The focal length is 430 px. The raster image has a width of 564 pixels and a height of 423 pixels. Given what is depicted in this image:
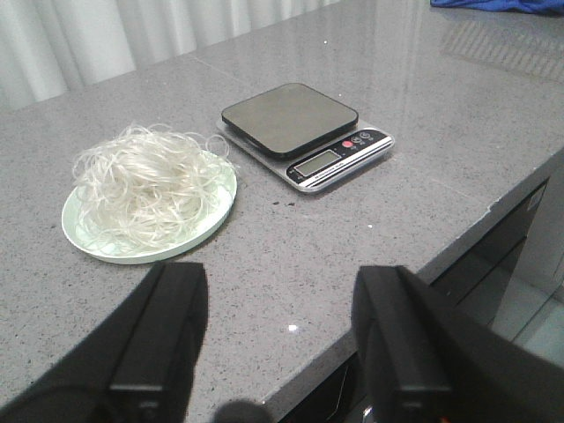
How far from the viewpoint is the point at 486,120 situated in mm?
576

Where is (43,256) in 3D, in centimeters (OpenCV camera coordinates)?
(-23.9, 6.4, 43.5)

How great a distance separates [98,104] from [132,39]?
0.164 meters

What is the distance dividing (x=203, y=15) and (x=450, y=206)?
2.079 feet

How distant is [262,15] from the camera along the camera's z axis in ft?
3.084

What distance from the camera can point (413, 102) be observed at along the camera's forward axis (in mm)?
626

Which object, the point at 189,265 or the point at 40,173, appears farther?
the point at 40,173

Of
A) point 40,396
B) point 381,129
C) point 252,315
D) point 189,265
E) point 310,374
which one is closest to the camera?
point 40,396

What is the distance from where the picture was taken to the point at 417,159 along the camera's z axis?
0.516m

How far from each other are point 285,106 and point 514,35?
1.665 feet

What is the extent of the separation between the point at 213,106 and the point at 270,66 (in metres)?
0.164

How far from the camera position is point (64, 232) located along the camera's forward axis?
428 mm

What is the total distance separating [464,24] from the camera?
2.828 ft

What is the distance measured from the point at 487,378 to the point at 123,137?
16.06 inches

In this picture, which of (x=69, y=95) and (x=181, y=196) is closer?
(x=181, y=196)

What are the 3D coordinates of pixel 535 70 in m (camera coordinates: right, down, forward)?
(0.394, -0.189, 0.680)

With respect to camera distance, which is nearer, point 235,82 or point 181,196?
point 181,196

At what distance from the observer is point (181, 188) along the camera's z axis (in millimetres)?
433

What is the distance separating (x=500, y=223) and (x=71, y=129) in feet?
1.932

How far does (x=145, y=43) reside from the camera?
31.95 inches

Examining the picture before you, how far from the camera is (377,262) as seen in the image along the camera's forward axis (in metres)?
0.397

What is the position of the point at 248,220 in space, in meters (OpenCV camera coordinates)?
(-0.035, 0.030, 0.453)

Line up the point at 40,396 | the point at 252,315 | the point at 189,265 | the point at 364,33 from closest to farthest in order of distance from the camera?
the point at 40,396 → the point at 189,265 → the point at 252,315 → the point at 364,33
